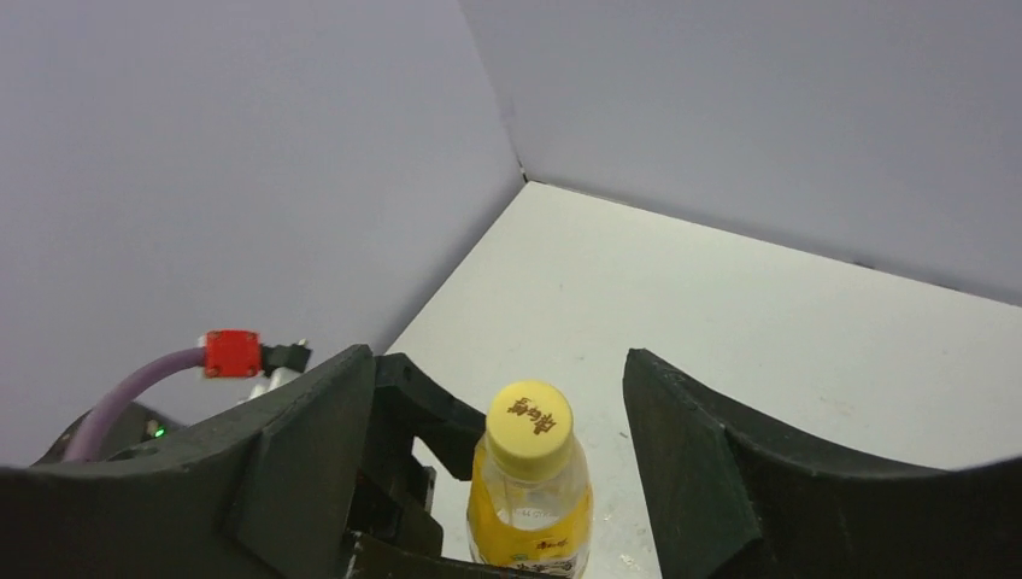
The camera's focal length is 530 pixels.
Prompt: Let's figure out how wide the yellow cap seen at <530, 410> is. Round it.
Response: Approximately 0.03 m.

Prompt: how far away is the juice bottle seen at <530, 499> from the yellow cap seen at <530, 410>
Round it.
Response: Approximately 0.04 m.

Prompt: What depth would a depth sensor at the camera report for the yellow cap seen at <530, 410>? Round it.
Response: Approximately 0.18 m.

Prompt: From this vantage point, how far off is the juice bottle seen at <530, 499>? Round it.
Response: Approximately 0.20 m.

